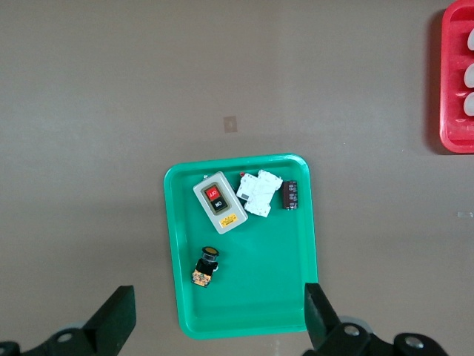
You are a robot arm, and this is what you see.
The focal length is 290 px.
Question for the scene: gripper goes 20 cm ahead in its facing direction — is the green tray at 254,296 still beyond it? yes
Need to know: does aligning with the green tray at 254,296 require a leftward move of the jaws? no
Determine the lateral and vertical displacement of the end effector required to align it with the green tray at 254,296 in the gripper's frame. 3.9 cm to the right, 19.5 cm down
